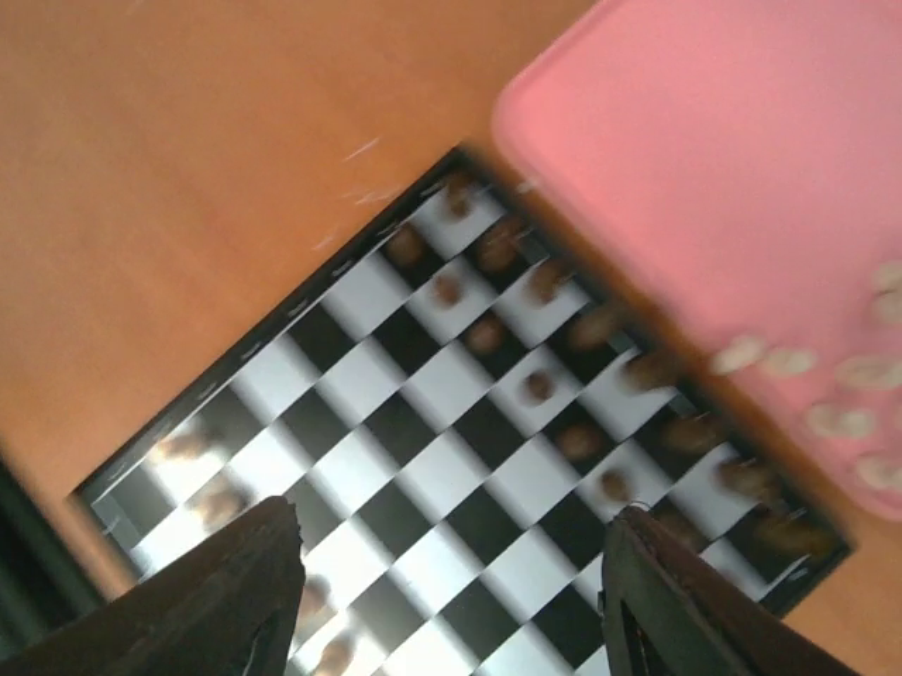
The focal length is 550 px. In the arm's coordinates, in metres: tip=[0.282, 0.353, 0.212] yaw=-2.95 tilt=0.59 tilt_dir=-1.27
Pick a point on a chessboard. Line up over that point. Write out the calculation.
Chessboard: pixel (455, 404)
Where the gripper would land: (486, 455)
Offset right in the image ≈ -0.015 m
Offset up in the image ≈ 0.025 m
Image right, in the arm's axes = (cos(yaw), sin(yaw)) = (cos(-2.95), sin(-2.95)) = (-0.982, -0.190)
Image up, in the arm's axes = (-sin(yaw), cos(yaw)) = (0.190, -0.982)
Move = offset right × image right + offset up × image up = -0.015 × (-0.982, -0.190) + 0.025 × (0.190, -0.982) = (0.019, -0.022) m
Target = tip + move = (0.282, 0.353) + (0.019, -0.022) = (0.301, 0.331) m
Length of the move = √(0.019² + (-0.022)²) = 0.029 m
Lined up before the move (within 0.02 m)? 0.029 ≥ 0.02, so no
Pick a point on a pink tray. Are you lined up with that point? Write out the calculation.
Pink tray: pixel (715, 140)
Where the gripper would land: (486, 455)
Offset right in the image ≈ 0.124 m
Offset up in the image ≈ 0.171 m
Image right, in the arm's axes = (cos(yaw), sin(yaw)) = (cos(-2.95), sin(-2.95)) = (-0.982, -0.190)
Image up, in the arm's axes = (-sin(yaw), cos(yaw)) = (0.190, -0.982)
Move = offset right × image right + offset up × image up = 0.124 × (-0.982, -0.190) + 0.171 × (0.190, -0.982) = (-0.089, -0.191) m
Target = tip + move = (0.282, 0.353) + (-0.089, -0.191) = (0.193, 0.162) m
Length of the move = √((-0.089)² + (-0.191)²) = 0.211 m
Lined up (within 0.02 m)? 0.211 ≥ 0.02, so no
